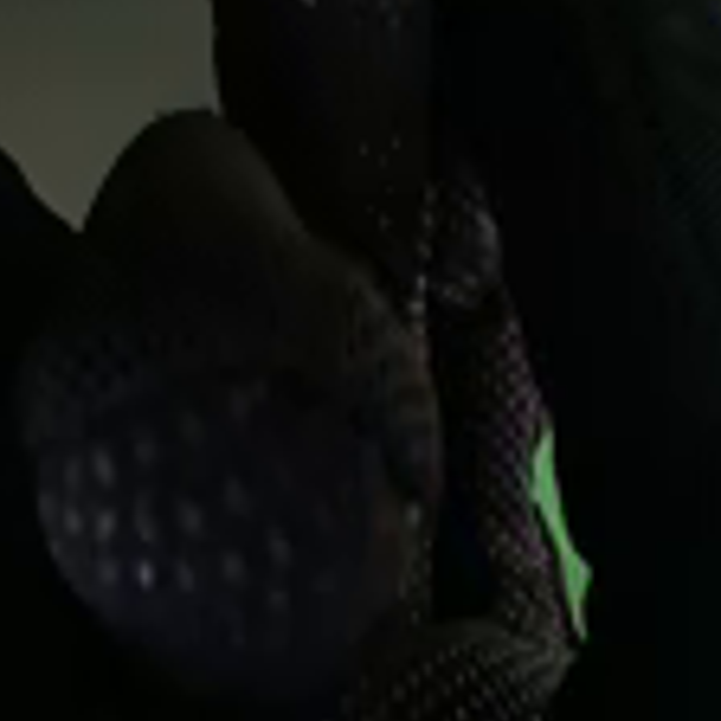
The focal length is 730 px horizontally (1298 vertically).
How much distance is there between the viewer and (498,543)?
10.8 centimetres

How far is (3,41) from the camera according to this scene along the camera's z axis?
0.398 ft

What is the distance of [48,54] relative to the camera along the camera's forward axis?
0.137m

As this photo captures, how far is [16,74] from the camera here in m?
0.130
